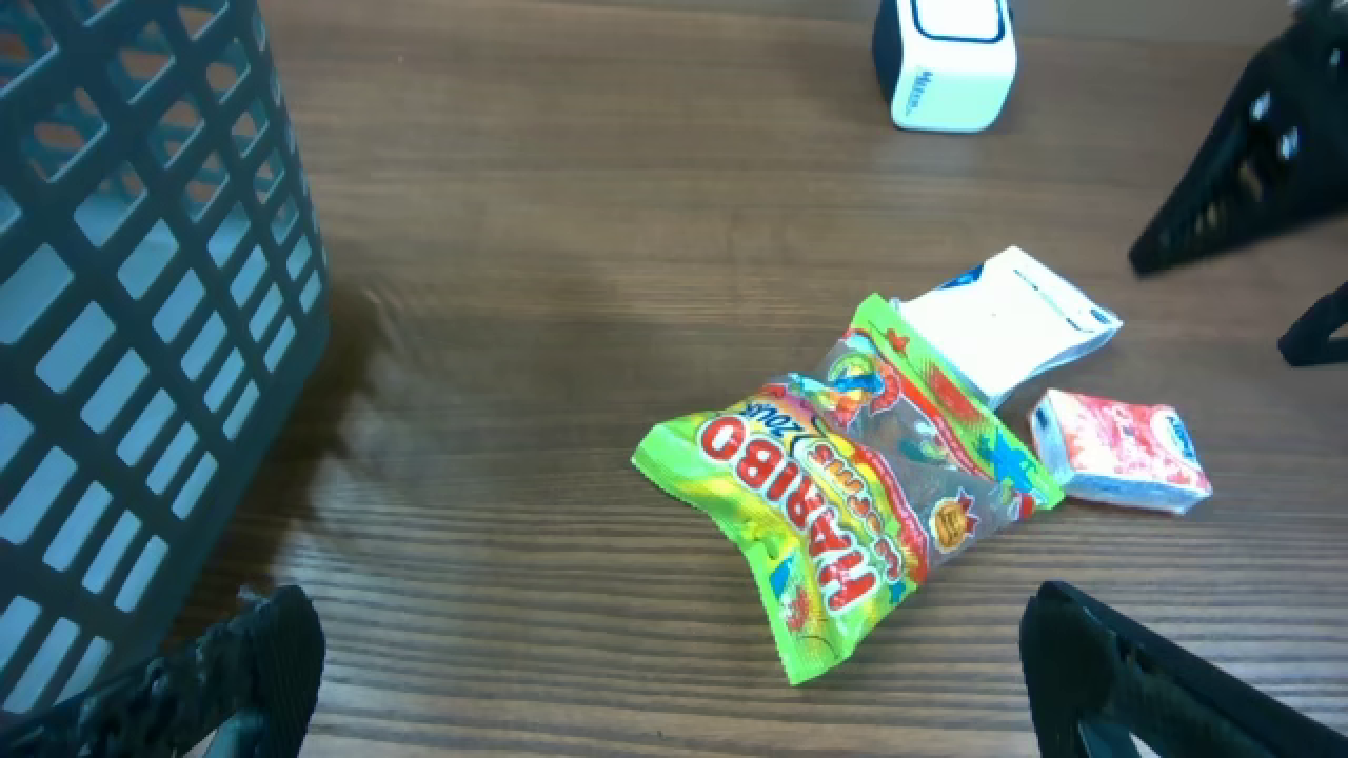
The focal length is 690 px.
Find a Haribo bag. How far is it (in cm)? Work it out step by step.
Pixel: (854, 472)
Edge pixels: (778, 380), (922, 582)
Span in pixels = sqrt((922 - 778)^2 + (582 - 380)^2) = 248 px
Physical span ≈ 11.3 cm
Distance = focal length * physical span / span in pixels = 690 * 11.3 / 248 = 31.4 cm
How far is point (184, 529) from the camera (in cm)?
26.2
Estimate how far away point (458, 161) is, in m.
0.470
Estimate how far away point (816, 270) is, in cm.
43.8
